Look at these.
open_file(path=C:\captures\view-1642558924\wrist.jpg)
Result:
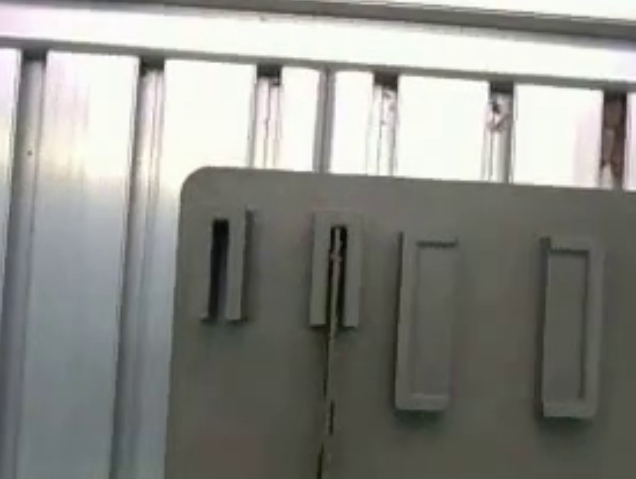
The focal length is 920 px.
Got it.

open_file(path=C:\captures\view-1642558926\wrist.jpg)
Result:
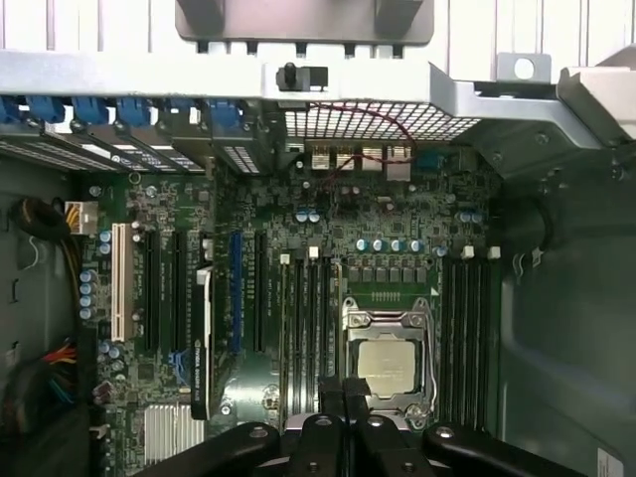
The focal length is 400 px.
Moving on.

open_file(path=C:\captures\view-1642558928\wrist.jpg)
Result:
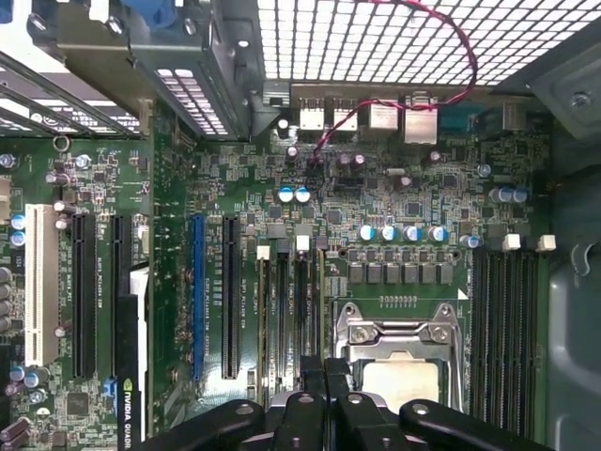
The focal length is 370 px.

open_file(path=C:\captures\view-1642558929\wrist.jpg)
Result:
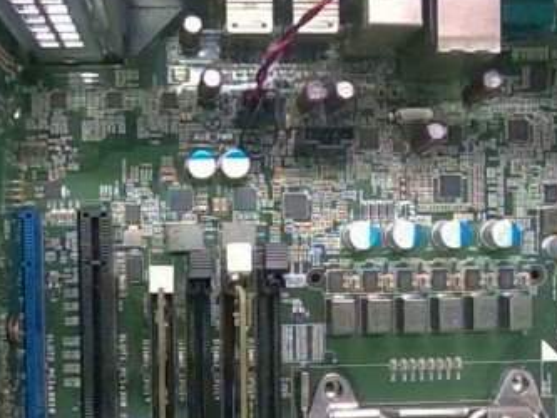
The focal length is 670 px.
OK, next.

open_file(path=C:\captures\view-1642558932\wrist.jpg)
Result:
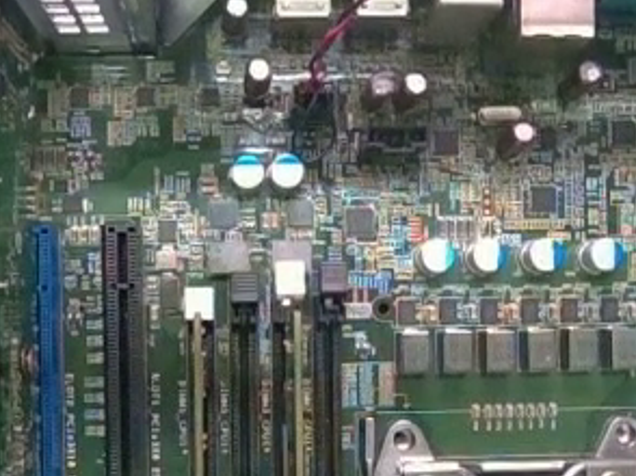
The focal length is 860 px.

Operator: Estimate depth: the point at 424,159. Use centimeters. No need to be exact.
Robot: As far as I can tell, the point at 424,159 is 22 centimetres from the camera.
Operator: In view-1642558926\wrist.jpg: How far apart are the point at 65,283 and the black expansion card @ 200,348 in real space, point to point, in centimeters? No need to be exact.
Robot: The estimated distance from the black expansion card @ 200,348 to the point at 65,283 is 13 centimetres.
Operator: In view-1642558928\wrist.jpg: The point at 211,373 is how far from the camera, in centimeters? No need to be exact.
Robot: The point at 211,373 is at a depth of 21 centimetres.
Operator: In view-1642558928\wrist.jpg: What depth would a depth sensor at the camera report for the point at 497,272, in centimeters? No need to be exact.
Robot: The point at 497,272 appears at a camera distance of 21 centimetres.
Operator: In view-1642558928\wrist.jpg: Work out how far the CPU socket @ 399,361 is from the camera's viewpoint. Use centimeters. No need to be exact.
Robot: The camera is separated from the CPU socket @ 399,361 by 21 centimetres.
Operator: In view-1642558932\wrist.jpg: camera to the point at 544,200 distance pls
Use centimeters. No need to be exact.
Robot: The point at 544,200 is at a depth of 22 centimetres.
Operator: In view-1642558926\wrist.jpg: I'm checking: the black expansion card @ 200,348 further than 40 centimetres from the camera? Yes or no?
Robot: no
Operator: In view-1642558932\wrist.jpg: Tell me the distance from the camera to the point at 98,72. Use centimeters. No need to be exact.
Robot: The z-distance from the camera to the point at 98,72 is 21 centimetres.
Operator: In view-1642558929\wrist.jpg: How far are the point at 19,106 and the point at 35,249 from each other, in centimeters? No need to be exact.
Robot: The distance separating the point at 19,106 and the point at 35,249 is roughly 4 centimetres.
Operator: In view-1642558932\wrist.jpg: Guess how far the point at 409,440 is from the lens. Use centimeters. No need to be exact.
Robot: The point at 409,440 lies at roughly 21 centimetres from the camera.
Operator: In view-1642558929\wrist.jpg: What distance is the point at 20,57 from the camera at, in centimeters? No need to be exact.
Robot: Relative to the camera, the point at 20,57 sits at a depth of 17 centimetres.
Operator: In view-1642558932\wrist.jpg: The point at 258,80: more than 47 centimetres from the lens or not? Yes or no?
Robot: no
